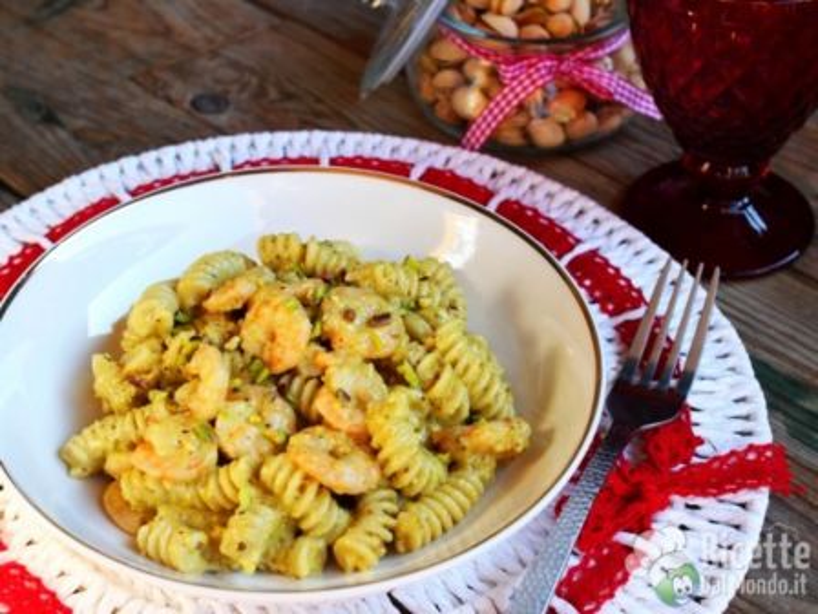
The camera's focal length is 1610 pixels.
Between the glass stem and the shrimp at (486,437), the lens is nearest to the shrimp.
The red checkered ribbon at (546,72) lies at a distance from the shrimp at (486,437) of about 0.251 m.
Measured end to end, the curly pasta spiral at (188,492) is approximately 0.042 m.
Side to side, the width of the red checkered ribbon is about 0.014 m.
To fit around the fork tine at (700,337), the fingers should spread 0.004 m.
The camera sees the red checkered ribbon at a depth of 0.752 m.
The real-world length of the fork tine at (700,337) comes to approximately 0.049 m.
